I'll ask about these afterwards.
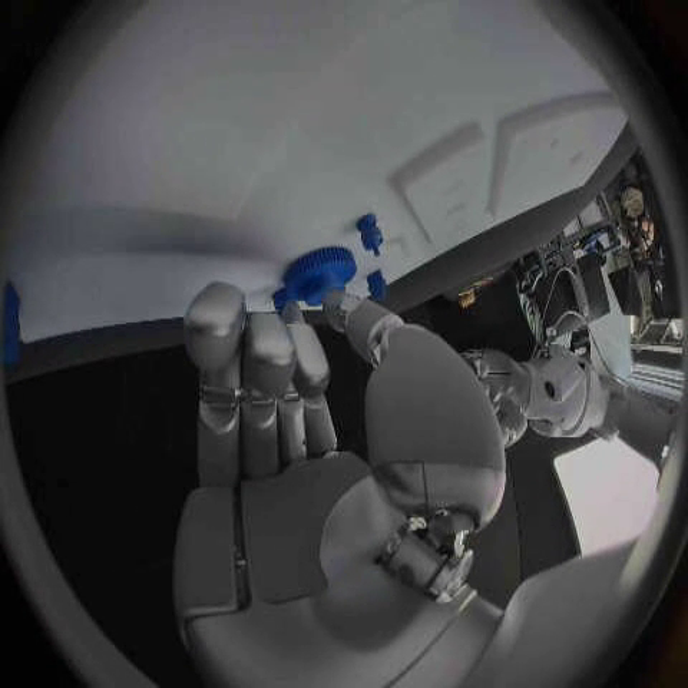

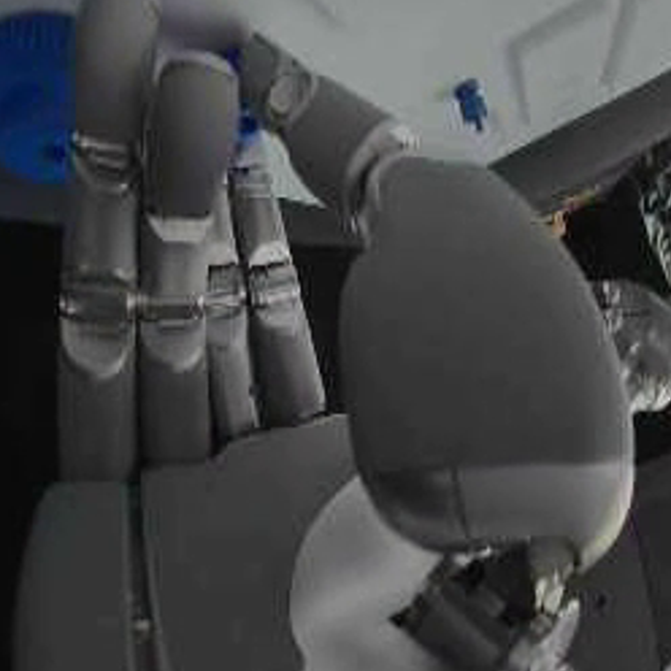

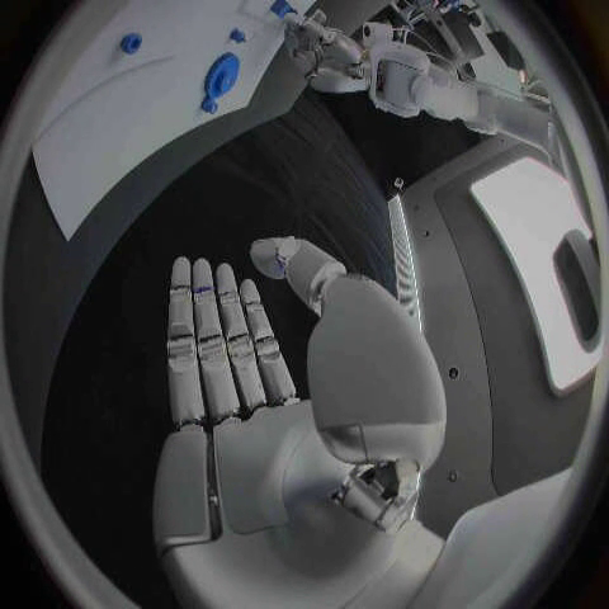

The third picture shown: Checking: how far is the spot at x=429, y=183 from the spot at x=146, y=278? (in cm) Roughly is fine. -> ~314 cm
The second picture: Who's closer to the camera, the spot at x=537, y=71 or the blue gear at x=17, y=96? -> The blue gear at x=17, y=96 sits closer.
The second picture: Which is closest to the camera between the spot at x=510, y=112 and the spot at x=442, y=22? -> The spot at x=442, y=22 is the nearer one.
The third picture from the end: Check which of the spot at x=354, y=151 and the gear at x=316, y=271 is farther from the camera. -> That would be the gear at x=316, y=271.
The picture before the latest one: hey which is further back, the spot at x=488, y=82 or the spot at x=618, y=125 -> That would be the spot at x=618, y=125.
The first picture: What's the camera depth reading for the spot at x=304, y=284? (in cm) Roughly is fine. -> Estimated at 14 cm.
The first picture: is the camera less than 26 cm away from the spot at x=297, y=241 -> yes
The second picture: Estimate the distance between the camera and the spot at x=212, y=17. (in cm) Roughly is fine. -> Approximately 8 cm.
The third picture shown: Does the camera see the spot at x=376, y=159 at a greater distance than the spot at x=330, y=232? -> yes
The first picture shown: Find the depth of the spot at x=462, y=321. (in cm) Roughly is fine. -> About 235 cm.
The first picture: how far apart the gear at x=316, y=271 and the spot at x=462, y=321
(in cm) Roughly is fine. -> Approximately 282 cm.
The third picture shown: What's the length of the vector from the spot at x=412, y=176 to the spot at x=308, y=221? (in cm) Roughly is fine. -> approx 250 cm
